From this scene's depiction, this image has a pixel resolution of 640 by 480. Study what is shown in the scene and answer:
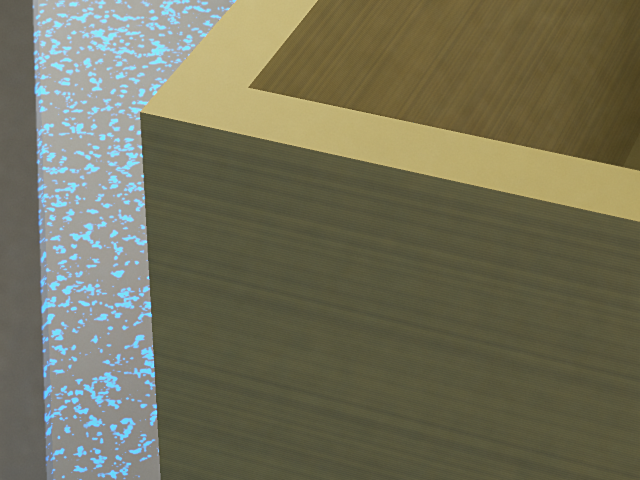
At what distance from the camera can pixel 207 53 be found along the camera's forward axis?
1.218ft

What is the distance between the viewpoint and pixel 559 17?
0.583 meters

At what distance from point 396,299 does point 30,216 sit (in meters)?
1.436

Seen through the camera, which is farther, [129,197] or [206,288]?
[129,197]

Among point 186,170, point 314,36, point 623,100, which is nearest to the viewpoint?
point 186,170

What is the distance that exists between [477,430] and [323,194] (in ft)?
0.169

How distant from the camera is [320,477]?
0.388m

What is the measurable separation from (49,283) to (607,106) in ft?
0.621

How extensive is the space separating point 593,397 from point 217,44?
0.298 feet

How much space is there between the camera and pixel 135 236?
703mm

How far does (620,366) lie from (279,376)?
0.064 meters

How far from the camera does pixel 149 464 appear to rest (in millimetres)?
611

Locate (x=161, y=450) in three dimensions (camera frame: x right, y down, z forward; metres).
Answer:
(-0.030, 0.040, 0.400)

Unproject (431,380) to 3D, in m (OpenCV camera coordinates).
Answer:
(0.019, 0.024, 0.364)

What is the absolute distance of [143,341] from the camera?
0.657m

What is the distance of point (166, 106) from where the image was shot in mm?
357

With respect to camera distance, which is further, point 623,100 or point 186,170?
point 623,100

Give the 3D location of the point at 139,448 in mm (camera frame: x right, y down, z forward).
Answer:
(-53, 61, 617)

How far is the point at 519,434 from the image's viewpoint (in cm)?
36.4

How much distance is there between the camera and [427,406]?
368 mm

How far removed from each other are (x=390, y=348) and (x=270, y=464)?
0.041 metres

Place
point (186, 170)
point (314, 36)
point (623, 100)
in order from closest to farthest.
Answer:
1. point (186, 170)
2. point (314, 36)
3. point (623, 100)

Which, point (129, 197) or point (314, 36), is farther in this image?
point (129, 197)
